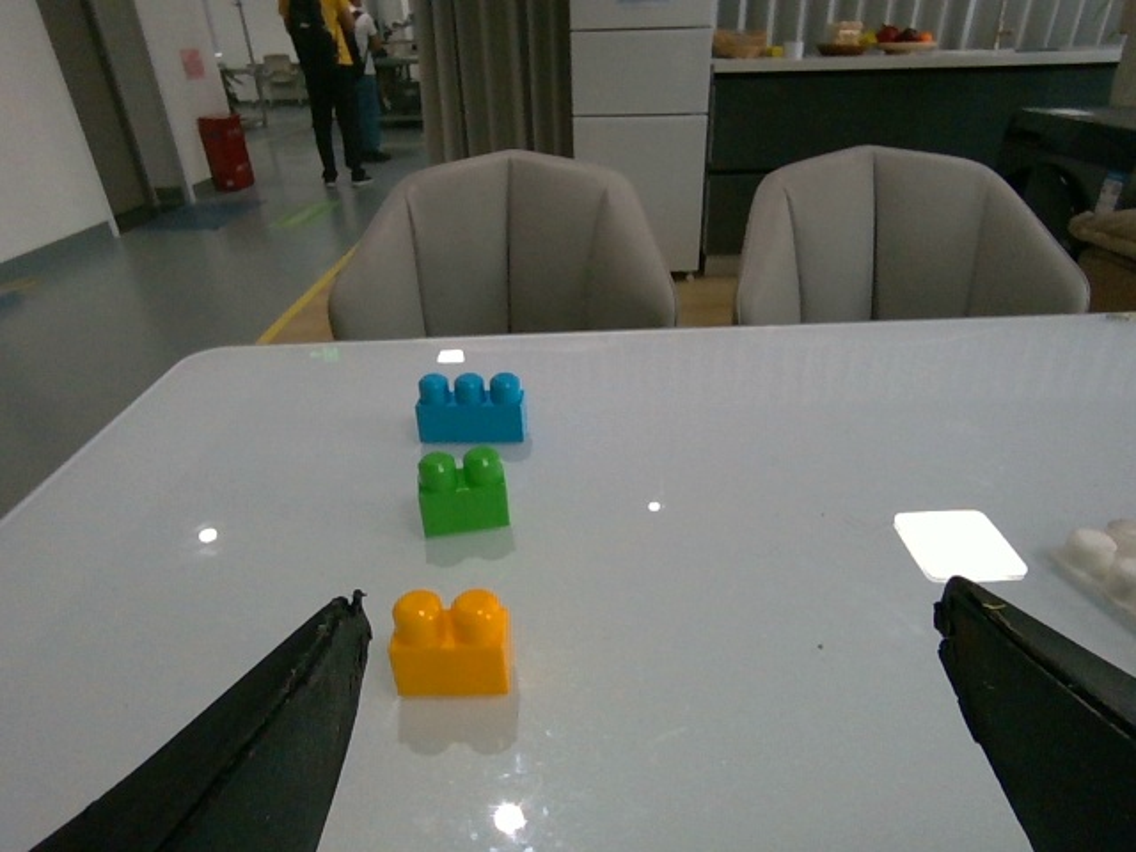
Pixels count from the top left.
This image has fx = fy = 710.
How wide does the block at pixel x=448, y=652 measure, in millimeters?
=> Approximately 65 mm.
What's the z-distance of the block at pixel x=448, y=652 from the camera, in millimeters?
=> 374 mm or so.
